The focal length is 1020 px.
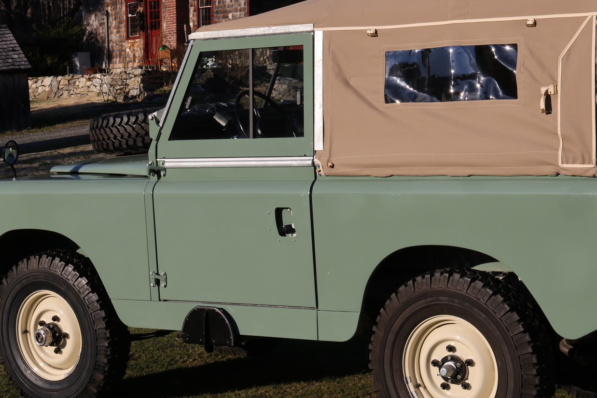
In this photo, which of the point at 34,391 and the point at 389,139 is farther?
the point at 34,391

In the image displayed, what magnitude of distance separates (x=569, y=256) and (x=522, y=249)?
23 centimetres

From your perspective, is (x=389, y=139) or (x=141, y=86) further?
(x=141, y=86)

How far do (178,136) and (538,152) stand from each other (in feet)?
7.24

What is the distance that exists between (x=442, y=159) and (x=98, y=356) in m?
2.47

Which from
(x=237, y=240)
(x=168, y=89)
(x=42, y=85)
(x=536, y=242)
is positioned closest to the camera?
(x=536, y=242)

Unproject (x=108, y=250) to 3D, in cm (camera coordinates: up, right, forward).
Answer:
(-31, -114, 612)

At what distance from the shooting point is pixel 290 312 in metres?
5.55

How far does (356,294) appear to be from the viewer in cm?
532

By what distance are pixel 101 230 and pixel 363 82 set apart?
74.3 inches

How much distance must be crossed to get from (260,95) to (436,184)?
128 cm

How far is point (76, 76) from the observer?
3906 centimetres

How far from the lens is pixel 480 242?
4.87 metres

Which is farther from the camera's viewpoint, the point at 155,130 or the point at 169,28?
the point at 169,28

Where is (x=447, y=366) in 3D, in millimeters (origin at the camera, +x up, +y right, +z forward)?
(-819, 728, 5022)

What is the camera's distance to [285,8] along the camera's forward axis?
6.00m

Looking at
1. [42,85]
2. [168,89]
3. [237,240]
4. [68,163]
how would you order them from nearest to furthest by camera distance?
1. [237,240]
2. [68,163]
3. [168,89]
4. [42,85]

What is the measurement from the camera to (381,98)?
531cm

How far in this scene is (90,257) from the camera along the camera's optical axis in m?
6.19

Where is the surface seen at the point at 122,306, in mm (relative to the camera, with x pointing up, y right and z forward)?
(-641, -1049, 6129)

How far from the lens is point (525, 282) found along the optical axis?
15.7 ft

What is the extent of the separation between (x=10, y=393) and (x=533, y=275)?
145 inches

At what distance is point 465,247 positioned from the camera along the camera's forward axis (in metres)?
4.92
